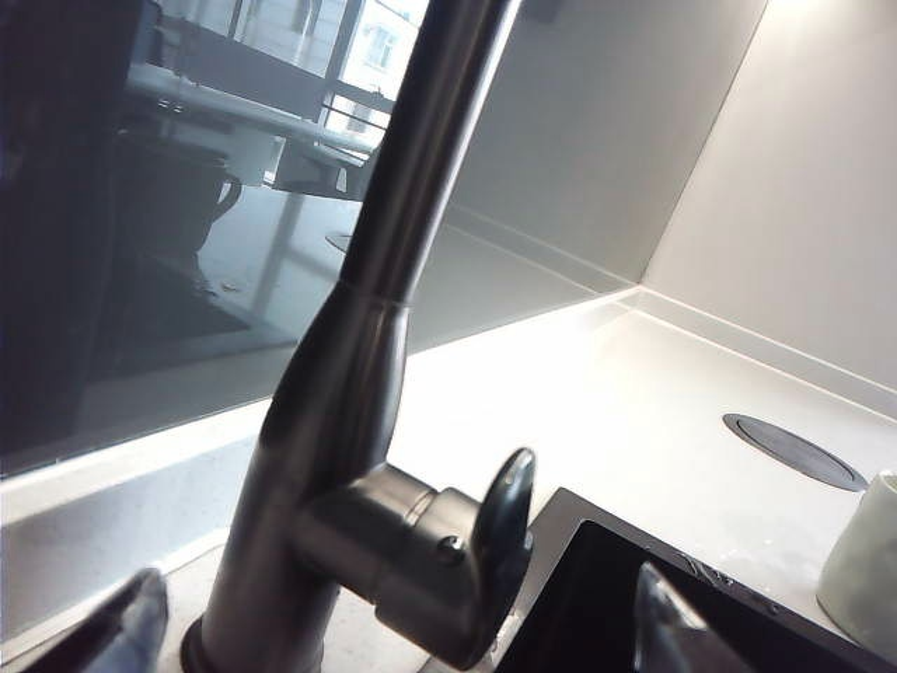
If the robot picked up the faucet at x=328, y=518, it would carry it to the mug at x=858, y=582 by moving it to the right in the frame.
the depth move for the faucet at x=328, y=518 to reach the mug at x=858, y=582, relative to the camera, is farther
